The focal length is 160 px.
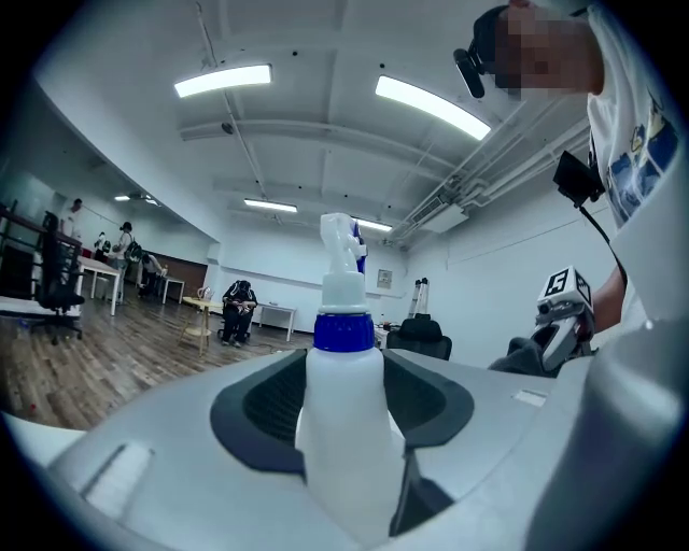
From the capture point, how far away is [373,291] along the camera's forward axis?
14.942 feet

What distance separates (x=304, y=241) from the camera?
442.5 cm

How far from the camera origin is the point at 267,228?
169.46 inches

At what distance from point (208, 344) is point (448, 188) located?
15.294ft

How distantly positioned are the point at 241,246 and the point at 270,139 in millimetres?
3067

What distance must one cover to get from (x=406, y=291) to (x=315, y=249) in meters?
2.852

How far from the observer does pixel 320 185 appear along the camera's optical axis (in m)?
3.218

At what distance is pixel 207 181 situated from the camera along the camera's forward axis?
279.6 centimetres

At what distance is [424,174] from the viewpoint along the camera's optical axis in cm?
224.6

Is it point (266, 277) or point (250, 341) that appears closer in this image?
point (250, 341)

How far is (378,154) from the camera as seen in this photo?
2.122m

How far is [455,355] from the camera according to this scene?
2.354 metres

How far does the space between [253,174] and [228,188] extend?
2.836 ft

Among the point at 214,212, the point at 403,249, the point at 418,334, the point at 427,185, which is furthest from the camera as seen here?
the point at 403,249

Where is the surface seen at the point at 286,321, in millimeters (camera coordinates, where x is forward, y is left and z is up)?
(4090, 1503, -1318)

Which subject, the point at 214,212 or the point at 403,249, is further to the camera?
the point at 403,249

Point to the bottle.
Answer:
(342, 386)

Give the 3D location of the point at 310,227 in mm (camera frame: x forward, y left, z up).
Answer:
(4514, 940, 1276)
